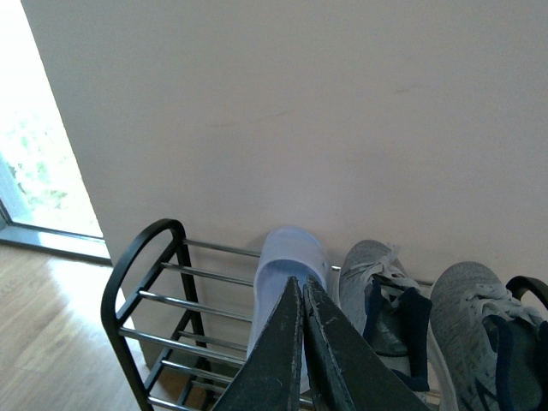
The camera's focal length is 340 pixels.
[request] How much distance separates the camera from the racked slide @ (289, 249)? Report lengths in cm.
[reply] 43.5
[request] How far does the point at (107, 183) sit from the racked slide @ (289, 249)? Report lengths in cm.
[reply] 35.0
[request] whats closer to the camera the point at (379, 141) or the point at (107, 183)
[reply] point at (379, 141)
